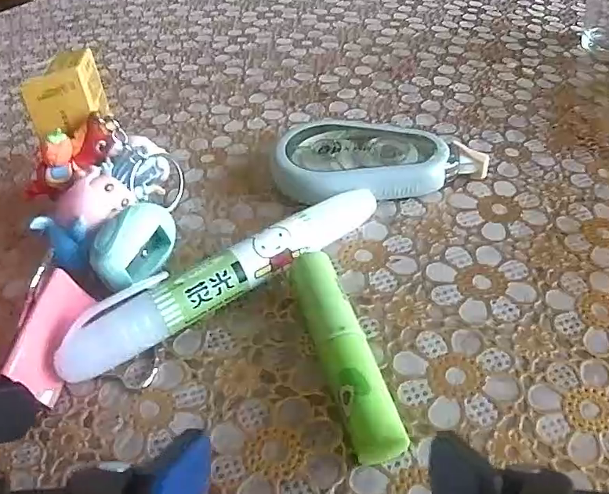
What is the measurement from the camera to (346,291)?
0.744 ft

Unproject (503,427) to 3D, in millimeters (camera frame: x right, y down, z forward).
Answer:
(66, 59, 178)

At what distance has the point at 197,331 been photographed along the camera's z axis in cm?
22.0

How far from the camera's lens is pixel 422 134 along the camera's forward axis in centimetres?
26.8

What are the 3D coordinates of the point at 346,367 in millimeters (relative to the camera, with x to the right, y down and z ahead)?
(13, 38, 182)

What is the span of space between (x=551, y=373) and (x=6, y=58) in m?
0.492

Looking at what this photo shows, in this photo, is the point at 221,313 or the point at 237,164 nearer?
the point at 221,313

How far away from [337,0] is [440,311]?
317 mm

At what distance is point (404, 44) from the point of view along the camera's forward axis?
14.69 inches

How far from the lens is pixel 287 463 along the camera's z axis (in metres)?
0.177

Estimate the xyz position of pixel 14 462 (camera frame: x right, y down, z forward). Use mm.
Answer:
(-107, 76, 184)

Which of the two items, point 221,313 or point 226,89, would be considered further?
point 226,89

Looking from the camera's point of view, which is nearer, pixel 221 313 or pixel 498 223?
pixel 221 313

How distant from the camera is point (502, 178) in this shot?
0.267 meters

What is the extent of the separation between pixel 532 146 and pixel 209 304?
0.183m

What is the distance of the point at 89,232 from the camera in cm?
23.0

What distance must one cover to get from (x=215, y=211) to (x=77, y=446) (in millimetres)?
125

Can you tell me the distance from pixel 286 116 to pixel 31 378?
197 mm

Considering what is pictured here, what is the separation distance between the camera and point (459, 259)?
23.2cm

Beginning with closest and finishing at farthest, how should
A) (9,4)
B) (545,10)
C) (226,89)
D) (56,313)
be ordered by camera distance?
(56,313) < (226,89) < (545,10) < (9,4)

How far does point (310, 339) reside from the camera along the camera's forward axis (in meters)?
0.202

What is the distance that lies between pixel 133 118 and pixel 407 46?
0.597 feet

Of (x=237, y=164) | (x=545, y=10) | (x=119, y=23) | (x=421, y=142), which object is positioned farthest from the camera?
(x=119, y=23)
